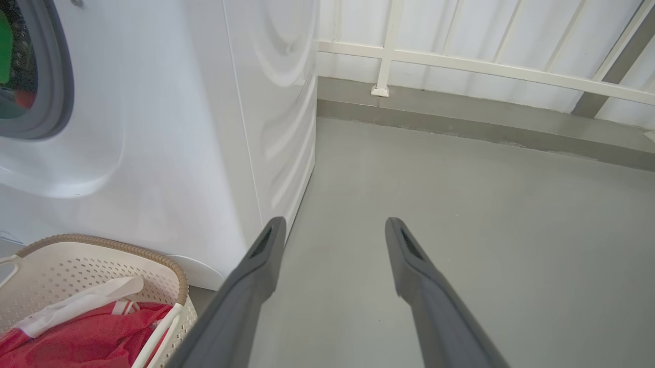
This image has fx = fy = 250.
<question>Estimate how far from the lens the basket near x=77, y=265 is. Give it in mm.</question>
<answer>398</answer>
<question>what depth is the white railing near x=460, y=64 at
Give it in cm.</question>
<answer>92.8</answer>
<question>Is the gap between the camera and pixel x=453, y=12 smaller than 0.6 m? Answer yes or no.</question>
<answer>no</answer>
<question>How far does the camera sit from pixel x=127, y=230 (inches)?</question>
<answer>13.7</answer>
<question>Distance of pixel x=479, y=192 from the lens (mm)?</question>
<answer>754</answer>
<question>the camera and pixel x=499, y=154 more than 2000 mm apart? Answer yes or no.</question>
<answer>no</answer>
